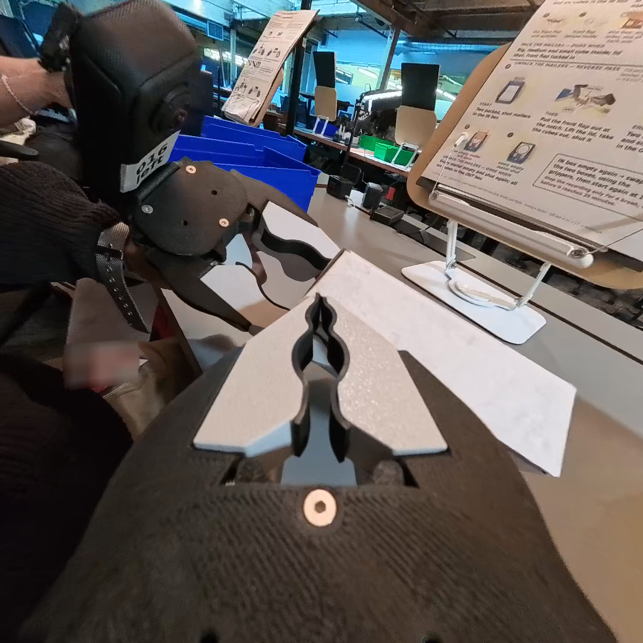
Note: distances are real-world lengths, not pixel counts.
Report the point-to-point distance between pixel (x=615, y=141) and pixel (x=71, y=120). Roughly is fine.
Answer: 133 cm.
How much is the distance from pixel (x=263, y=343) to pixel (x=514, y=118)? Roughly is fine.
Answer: 47 cm.
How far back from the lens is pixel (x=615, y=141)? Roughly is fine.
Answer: 29 cm.
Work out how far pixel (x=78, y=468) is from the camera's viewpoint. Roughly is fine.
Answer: 18 cm.
